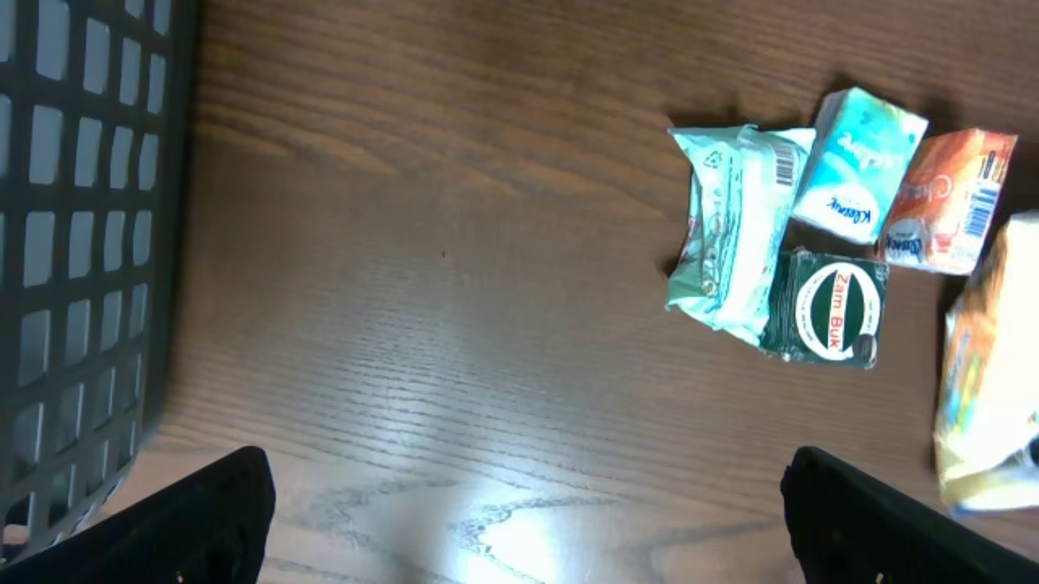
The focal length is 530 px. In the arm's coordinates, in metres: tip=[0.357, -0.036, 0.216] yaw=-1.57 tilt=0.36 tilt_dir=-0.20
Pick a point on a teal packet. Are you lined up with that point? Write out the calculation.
Teal packet: at (749, 161)
Going straight down, the gripper lands at: (492, 309)
Offset right in the image ≈ 0.134 m
Offset up in the image ≈ 0.085 m
Image right, in the arm's axes = (cos(yaw), sin(yaw)) = (cos(-1.57), sin(-1.57)) = (0.001, -1.000)
Image up, in the arm's axes = (-sin(yaw), cos(yaw)) = (1.000, 0.001)
Move = offset right × image right + offset up × image up = 0.134 × (0.001, -1.000) + 0.085 × (1.000, 0.001) = (0.085, -0.134) m
New position = tip + move = (0.357, -0.036) + (0.085, -0.134) = (0.442, -0.170) m
Distance to move = √(0.085² + (-0.134)²) = 0.159 m
Lined up (within 0.02 m)? 0.159 ≥ 0.02, so no
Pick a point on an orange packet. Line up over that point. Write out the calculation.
Orange packet: at (932, 240)
Going straight down, the gripper lands at: (492, 309)
Offset right in the image ≈ 0.233 m
Offset up in the image ≈ 0.045 m
Image right, in the arm's axes = (cos(yaw), sin(yaw)) = (cos(-1.57), sin(-1.57)) = (0.001, -1.000)
Image up, in the arm's axes = (-sin(yaw), cos(yaw)) = (1.000, 0.001)
Move = offset right × image right + offset up × image up = 0.233 × (0.001, -1.000) + 0.045 × (1.000, 0.001) = (0.045, -0.233) m
New position = tip + move = (0.357, -0.036) + (0.045, -0.233) = (0.402, -0.269) m
Distance to move = √(0.045² + (-0.233)²) = 0.237 m
Lined up to begin with (within 0.02 m)? 0.237 ≥ 0.02, so no
